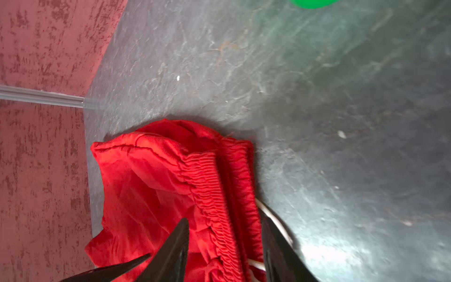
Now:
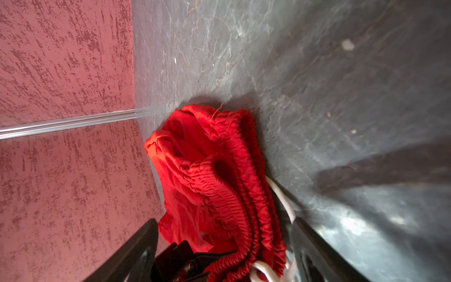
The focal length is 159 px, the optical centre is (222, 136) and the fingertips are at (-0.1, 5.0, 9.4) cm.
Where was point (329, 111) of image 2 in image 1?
[322, 170]
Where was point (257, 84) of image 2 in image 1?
[268, 133]
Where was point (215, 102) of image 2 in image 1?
[219, 131]
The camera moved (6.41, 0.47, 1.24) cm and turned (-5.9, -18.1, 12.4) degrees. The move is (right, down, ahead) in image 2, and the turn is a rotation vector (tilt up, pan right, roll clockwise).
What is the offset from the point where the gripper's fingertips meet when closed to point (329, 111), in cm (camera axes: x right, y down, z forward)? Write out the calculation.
Match in image 1: (322, 170)
Lens distortion: small
With the camera's turn undone = (322, 170) rotated by (5.9, 18.1, -12.4) degrees = (416, 126)
Parallax in x = 416 - 329 = 87 px
Pixels from centre = 416 - 222 = 194 px
Depth = (focal length · move right - pixels from centre · move ahead) / parallax = (159 · 6.41 - 194 · 1.24) / 87 = (1019.19 - 240.56) / 87 = 778.63 / 87 = 8.9 cm
Right of the camera = (x - centre x) · depth / focal length = (329 - 222) · 8.9 / 159 = 6.0 cm
Down from the camera = (y - centre y) · depth / focal length = (111 - 136) · 8.9 / 159 = -1.4 cm
From the fingertips = (right, down, depth) - fingertips = (6.0, -1.4, 8.9) - (-0.1, 5.0, 9.4) = (6.1, -6.4, -0.5) cm
Between the fingers? no
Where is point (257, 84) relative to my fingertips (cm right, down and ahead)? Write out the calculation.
Match in image 1: (268, 133)
Lens distortion: small
With the camera's turn undone = (268, 133) rotated by (5.9, 18.1, -12.4) degrees = (327, 97)
Parallax in x = 327 - 257 = 70 px
Pixels from centre = 327 - 222 = 105 px
Depth = (focal length · move right - pixels from centre · move ahead) / parallax = (159 · 6.41 - 105 · 1.24) / 70 = (1019.19 - 130.2) / 70 = 888.99 / 70 = 12.7 cm
Right of the camera ≈ 2.7 cm
Down from the camera ≈ -3.9 cm
From the fingertips = (right, down, depth) - fingertips = (2.7, -3.9, 12.7) - (-0.1, 5.0, 9.4) = (2.8, -8.9, 3.3) cm
Between the fingers? no
